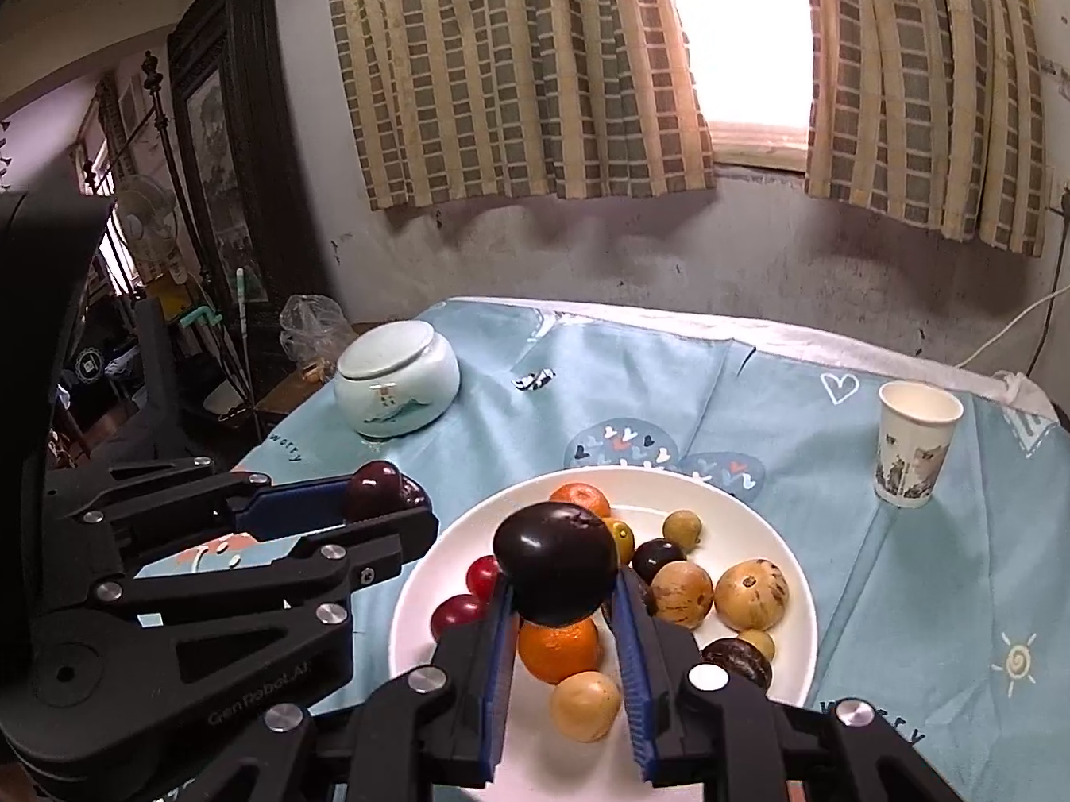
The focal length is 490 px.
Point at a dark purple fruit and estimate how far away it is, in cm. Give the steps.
Position in the image: (555, 552)
Endpoints: (536, 504), (582, 619)
Size in pixels = √((582 - 536)² + (619 - 504)²) = 124 px
Actual size ≈ 3.0 cm
Distance from the camera = focal length · actual size / size in pixels = 490 · 3.0 / 124 = 11.9 cm
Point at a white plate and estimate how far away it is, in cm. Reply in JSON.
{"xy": [564, 784], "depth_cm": 21.7}
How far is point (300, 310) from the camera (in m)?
1.037
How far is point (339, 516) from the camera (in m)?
0.158
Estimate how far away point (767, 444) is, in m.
0.393
